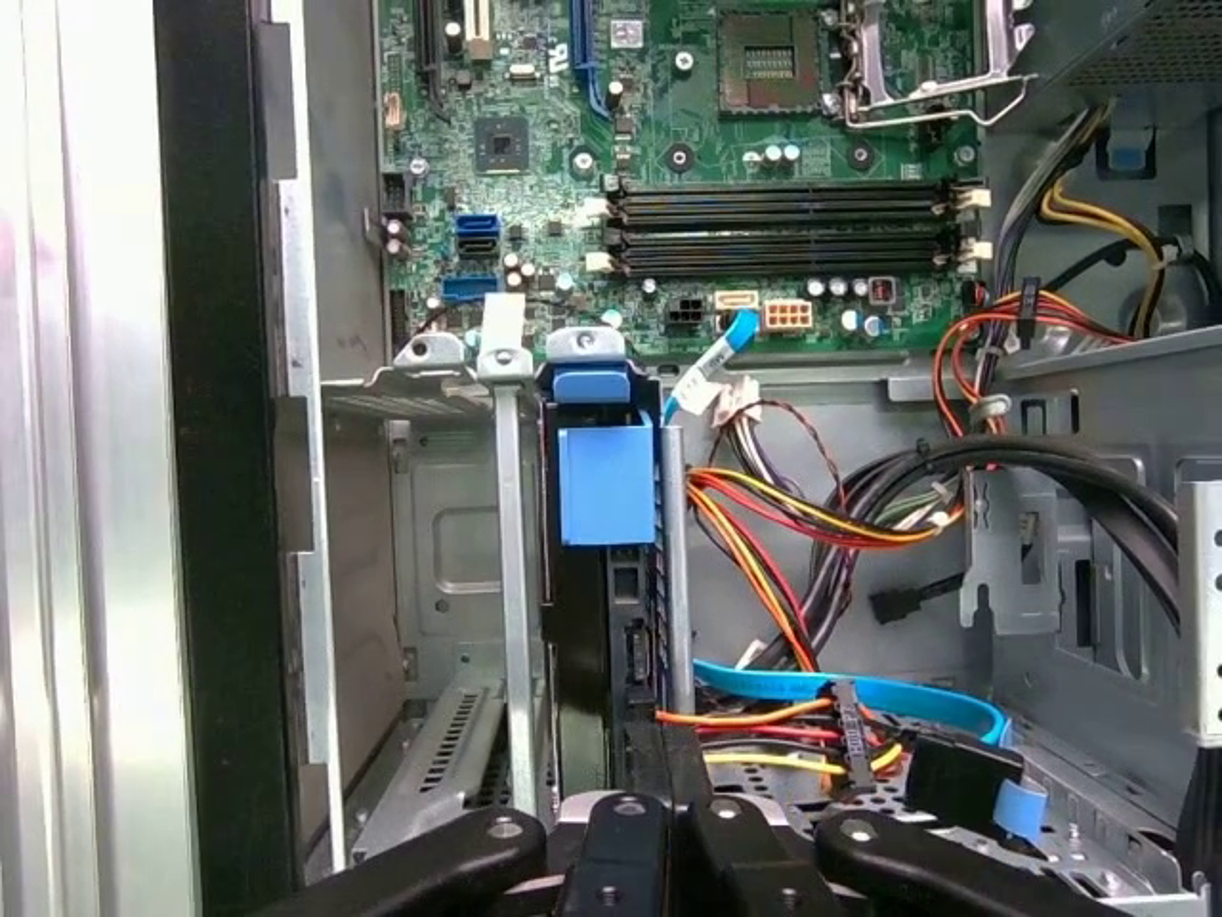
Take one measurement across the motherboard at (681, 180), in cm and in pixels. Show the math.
Actual size ≈ 23.8 cm
Edge pixels: (384, 180), (972, 180)
Size in the image = 972 - 384 = 588 px
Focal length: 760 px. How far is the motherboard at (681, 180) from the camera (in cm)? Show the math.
Distance = focal length · actual size / size in the image = 760 · 23.8 / 588 = 30.8 cm
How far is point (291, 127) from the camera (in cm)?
15.5
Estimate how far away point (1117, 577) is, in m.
0.244
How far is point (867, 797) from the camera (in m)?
0.154
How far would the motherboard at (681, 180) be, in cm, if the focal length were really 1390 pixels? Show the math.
Distance = focal length · actual size / size in the image = 1390 · 23.8 / 588 = 56.3 cm
